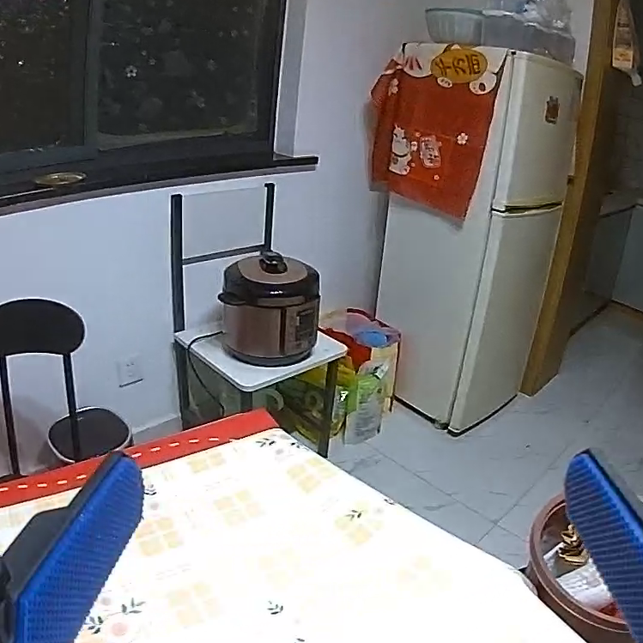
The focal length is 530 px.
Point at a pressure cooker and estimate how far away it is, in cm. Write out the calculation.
Position in the image: (271, 300)
Endpoints: (269, 251), (269, 366)
Span in the image = 366 - 251 = 115 px
Physical span ≈ 31.6 cm
Depth = focal length × physical span / span in the image = 530 × 31.6 / 115 = 145.6 cm
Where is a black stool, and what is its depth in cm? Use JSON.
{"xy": [23, 327], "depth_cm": 91.6}
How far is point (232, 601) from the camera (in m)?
0.46
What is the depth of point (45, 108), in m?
1.15
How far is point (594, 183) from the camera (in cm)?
191.5
